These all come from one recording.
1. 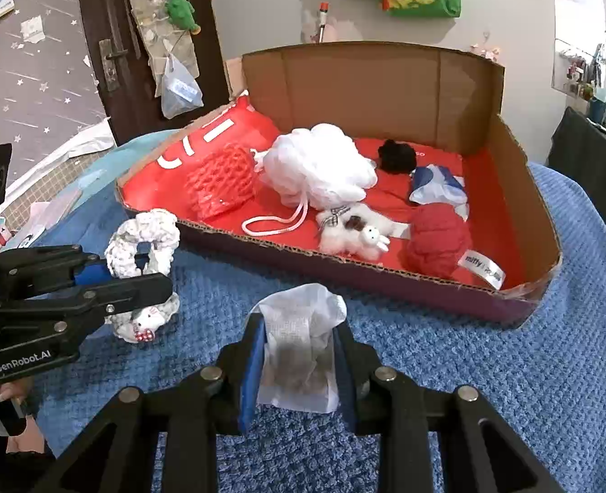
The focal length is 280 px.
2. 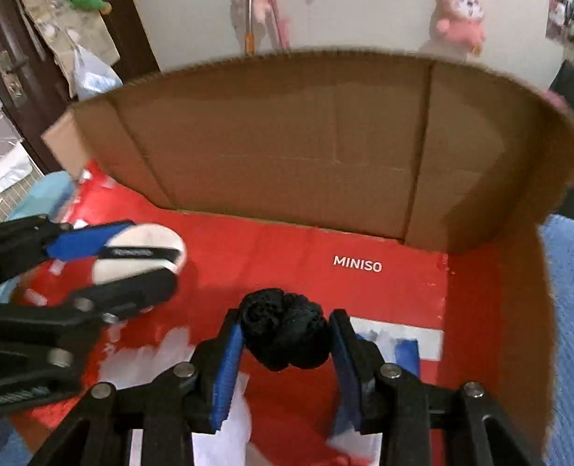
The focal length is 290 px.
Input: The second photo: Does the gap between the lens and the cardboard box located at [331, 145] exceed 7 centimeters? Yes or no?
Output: yes
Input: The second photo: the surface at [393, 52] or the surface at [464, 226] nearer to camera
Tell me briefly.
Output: The surface at [393, 52], it seems.
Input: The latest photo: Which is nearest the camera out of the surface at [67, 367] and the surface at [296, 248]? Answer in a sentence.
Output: The surface at [67, 367] is closest.
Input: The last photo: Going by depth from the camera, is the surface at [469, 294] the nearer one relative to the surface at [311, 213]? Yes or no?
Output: yes
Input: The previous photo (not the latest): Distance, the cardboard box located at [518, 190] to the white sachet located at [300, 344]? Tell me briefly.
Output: Just about 20.0 centimeters.
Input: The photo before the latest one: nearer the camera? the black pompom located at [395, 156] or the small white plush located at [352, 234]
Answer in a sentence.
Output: The small white plush is closest.
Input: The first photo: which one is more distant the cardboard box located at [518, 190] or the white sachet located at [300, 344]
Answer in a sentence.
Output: The cardboard box is the more distant one.
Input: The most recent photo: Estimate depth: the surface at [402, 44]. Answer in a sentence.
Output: It's 80.7 centimeters away.
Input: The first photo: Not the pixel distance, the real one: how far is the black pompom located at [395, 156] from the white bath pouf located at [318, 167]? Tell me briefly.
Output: About 12.3 centimeters.
